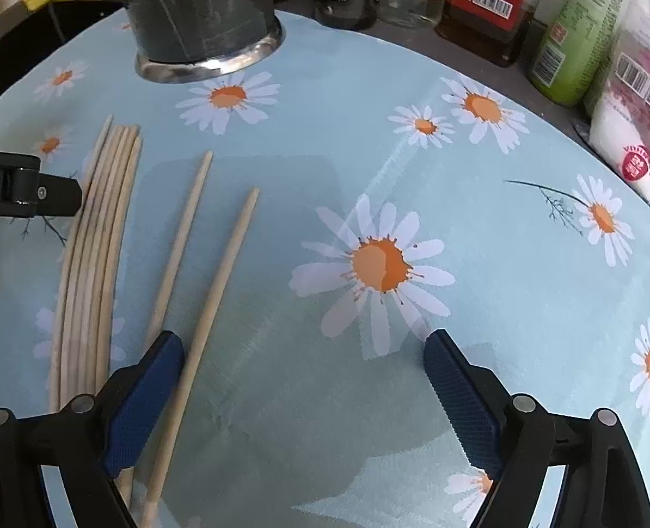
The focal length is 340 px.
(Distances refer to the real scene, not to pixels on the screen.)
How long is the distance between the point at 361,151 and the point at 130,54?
217mm

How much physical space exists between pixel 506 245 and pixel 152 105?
215mm

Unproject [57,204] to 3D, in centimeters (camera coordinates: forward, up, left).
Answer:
(11.4, 2.5, 12.0)

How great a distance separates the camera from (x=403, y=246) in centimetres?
14.0

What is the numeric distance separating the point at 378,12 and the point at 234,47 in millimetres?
131

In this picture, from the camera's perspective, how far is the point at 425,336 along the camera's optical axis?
0.12 m

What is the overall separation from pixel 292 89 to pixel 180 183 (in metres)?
0.09

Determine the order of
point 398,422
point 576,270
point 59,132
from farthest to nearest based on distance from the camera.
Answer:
point 59,132 → point 576,270 → point 398,422

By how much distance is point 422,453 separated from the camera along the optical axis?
0.347ft

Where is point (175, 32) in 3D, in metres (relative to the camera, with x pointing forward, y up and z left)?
(0.153, 0.140, 0.089)

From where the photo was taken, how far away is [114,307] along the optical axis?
12.0 centimetres

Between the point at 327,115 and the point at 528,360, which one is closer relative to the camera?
the point at 528,360

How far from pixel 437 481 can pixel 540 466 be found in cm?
6.3

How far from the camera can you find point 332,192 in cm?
14.9

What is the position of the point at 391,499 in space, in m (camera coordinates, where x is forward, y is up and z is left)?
(0.098, -0.085, -0.026)

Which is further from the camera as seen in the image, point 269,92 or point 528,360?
point 269,92

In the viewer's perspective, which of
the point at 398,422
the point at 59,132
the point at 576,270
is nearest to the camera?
the point at 398,422

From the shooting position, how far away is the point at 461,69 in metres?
0.20

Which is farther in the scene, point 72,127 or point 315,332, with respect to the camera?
point 72,127

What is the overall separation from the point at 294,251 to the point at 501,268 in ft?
0.30

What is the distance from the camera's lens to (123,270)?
127mm

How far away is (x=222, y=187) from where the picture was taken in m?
0.15

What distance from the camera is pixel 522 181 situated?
0.16 metres
